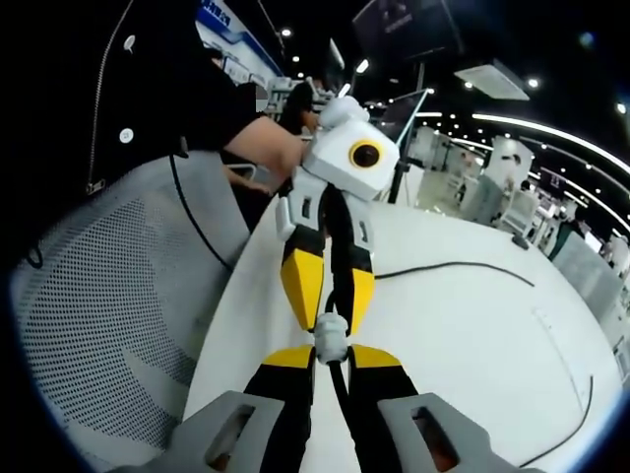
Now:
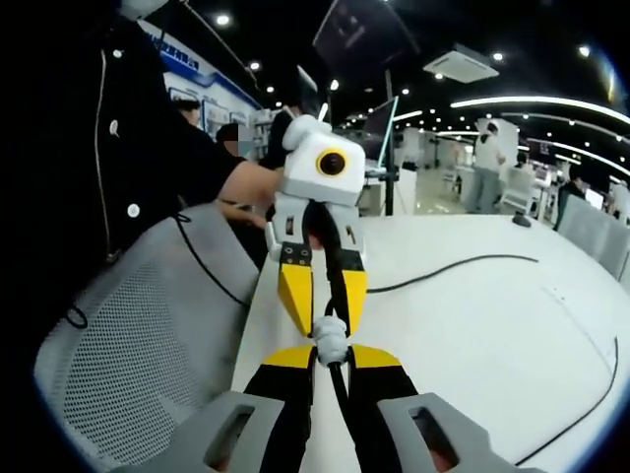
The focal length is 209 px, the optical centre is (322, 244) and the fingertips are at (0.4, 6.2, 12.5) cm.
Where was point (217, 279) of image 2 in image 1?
[203, 233]
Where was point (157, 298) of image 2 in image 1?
[135, 242]
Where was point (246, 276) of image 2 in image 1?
[235, 236]
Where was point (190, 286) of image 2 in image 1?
[173, 235]
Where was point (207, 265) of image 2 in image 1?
[195, 216]
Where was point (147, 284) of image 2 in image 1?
[127, 225]
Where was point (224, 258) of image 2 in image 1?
[215, 213]
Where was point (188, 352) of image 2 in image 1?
[160, 307]
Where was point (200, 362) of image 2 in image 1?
[174, 318]
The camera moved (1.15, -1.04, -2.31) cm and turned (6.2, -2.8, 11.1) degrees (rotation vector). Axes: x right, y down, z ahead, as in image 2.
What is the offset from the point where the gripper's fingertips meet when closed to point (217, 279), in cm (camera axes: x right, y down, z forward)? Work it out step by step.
In image 1: (203, 233)
Lens distortion: too large to triangulate
Depth: about 27.6 cm
Right of the camera: about -15.5 cm
Down from the camera: about 5.1 cm
From the fingertips = (right, down, depth) - fingertips = (-15.5, 5.1, 27.6) - (0.4, 6.2, 12.5) = (-15.9, -1.1, 15.1) cm
Between the fingers? no
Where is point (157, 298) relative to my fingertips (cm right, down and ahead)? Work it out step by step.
In image 1: (135, 242)
Lens distortion: too large to triangulate
Depth: about 17.0 cm
Right of the camera: about -18.1 cm
Down from the camera: about 5.9 cm
From the fingertips = (right, down, depth) - fingertips = (-18.1, 5.9, 17.0) - (0.4, 6.2, 12.5) = (-18.5, -0.3, 4.5) cm
Between the fingers? no
